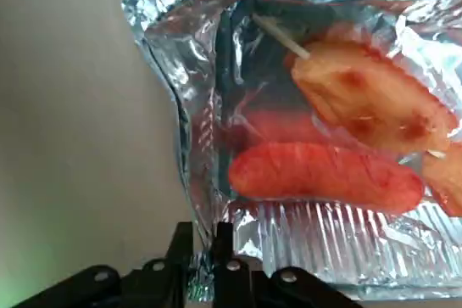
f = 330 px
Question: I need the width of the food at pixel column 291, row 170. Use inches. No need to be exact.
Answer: Around 1 in across.

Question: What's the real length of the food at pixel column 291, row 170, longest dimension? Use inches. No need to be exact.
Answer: around 3 in

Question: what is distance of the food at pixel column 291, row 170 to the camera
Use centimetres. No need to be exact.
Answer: The depth is 15 cm.

